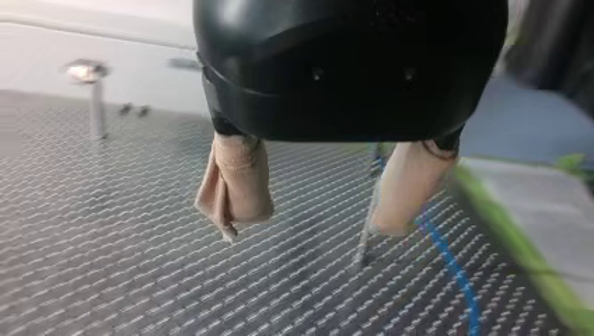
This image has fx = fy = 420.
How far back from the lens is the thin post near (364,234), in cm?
44.5cm.
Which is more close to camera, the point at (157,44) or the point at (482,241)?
The point at (482,241), by the look of it.
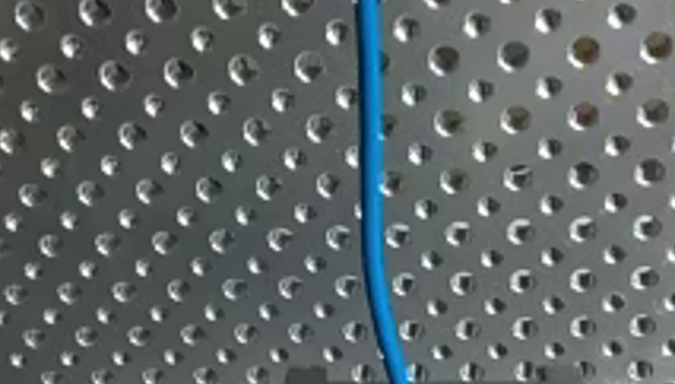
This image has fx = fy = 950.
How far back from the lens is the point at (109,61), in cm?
29.7cm.
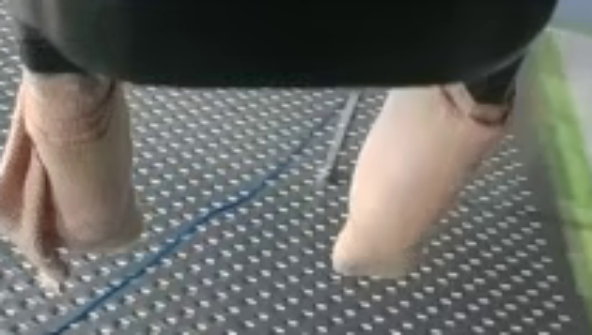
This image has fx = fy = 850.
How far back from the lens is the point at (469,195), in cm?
73.2cm.
